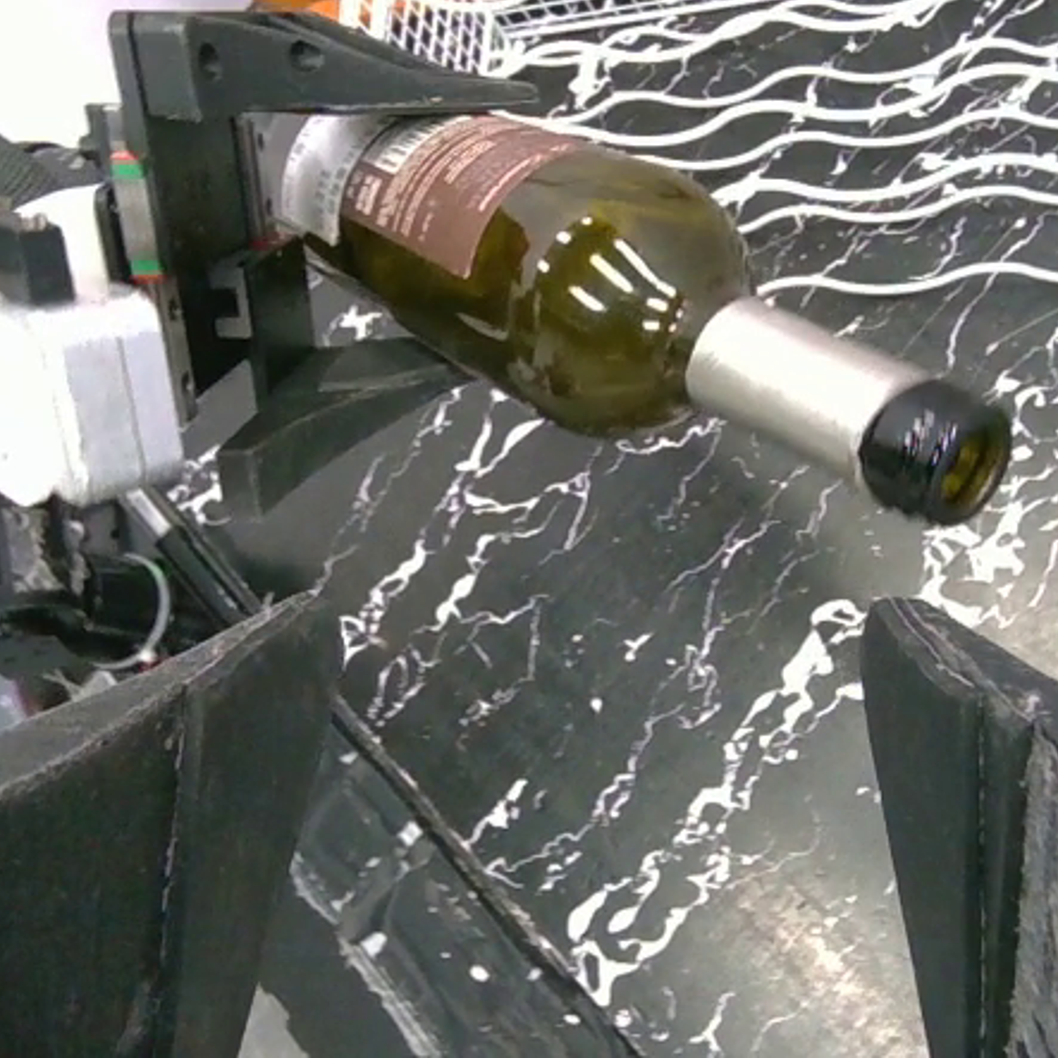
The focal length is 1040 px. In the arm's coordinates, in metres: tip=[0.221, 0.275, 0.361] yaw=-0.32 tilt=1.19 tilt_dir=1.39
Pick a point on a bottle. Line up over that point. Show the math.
Bottle: pixel (538, 247)
Going straight down, the gripper lands at: (882, 744)
Offset right in the picture ≈ -0.042 m
Offset up in the picture ≈ 0.104 m
Picture right, in the arm's axes = (cos(yaw), sin(yaw)) = (cos(-0.32), sin(-0.32)) = (0.949, -0.315)
Picture up, in the arm's axes = (-sin(yaw), cos(yaw)) = (0.315, 0.949)
Move = offset right * picture right + offset up * picture up = -0.042 * (0.949, -0.315) + 0.104 * (0.315, 0.949) = (-0.007, 0.112) m
Goal = tip + move = (0.221, 0.275) + (-0.007, 0.112) = (0.214, 0.387) m
Distance to move = sqrt((-0.007)^2 + 0.112^2) = 0.112 m
Lined up before the move (within 0.02 m)? 0.112 >= 0.02, so no
